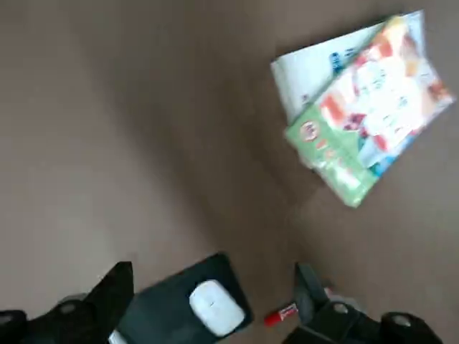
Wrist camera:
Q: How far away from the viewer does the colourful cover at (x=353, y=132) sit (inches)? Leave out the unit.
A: 16.9
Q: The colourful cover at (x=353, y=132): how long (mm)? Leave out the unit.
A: 252
